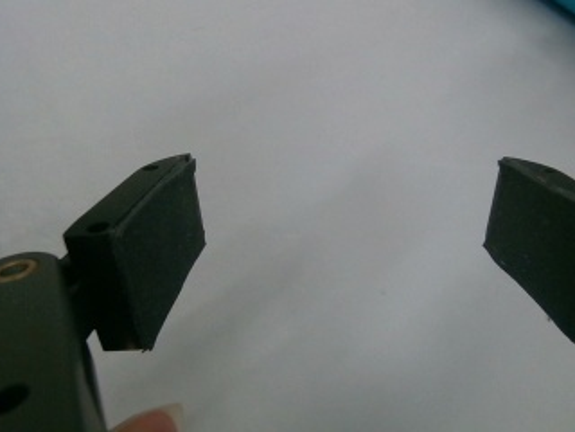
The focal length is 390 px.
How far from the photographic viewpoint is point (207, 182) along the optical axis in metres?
0.164

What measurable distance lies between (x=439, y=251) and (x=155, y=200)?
0.123 metres

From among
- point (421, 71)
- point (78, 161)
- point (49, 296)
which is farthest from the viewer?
point (421, 71)

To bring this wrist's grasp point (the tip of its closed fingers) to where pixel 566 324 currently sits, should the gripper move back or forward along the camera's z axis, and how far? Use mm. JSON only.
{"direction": "back", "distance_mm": 31}

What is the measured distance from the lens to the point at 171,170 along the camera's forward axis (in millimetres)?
94

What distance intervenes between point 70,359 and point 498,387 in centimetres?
14.9

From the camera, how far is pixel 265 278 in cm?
15.1

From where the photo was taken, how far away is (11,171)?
15.7 centimetres

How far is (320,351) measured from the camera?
142 mm

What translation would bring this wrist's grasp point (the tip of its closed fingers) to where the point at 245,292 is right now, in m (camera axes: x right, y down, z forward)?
(-0.030, 0.033, 0.042)

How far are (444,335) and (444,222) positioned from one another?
0.049 metres

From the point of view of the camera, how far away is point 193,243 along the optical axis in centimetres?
10.2

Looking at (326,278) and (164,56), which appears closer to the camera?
(326,278)

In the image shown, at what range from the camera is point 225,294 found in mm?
148

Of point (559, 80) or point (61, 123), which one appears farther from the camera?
point (559, 80)

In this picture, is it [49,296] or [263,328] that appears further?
[263,328]

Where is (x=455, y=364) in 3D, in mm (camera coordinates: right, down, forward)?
(65, 57, 145)

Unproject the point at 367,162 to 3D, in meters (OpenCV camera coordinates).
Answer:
(0.037, -0.024, 0.175)

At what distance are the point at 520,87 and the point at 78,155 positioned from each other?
220 mm

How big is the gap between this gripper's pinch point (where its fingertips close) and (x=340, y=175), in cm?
6.7

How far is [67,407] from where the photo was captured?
0.157ft

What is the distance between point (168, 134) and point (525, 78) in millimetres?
193

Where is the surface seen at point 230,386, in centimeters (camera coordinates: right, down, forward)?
(-1.9, 5.8, 13.5)

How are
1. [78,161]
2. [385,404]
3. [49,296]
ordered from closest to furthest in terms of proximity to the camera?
[49,296], [385,404], [78,161]

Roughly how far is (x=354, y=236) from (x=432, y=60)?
0.114 meters

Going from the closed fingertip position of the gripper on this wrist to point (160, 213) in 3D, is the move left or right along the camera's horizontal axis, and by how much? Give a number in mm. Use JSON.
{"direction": "left", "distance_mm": 42}

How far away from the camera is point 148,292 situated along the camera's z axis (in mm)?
81
